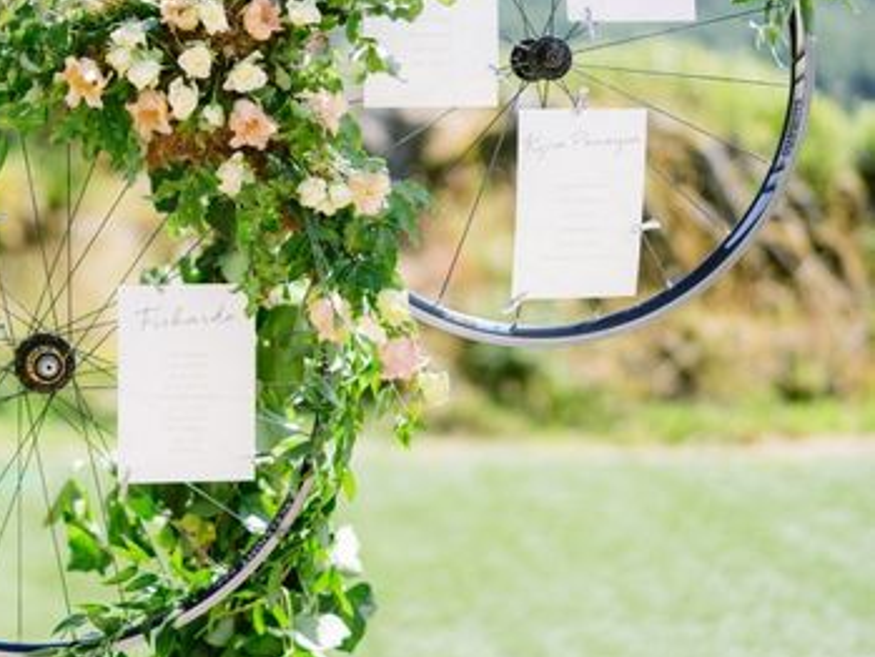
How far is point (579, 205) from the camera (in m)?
1.783
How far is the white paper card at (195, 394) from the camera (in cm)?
164.9
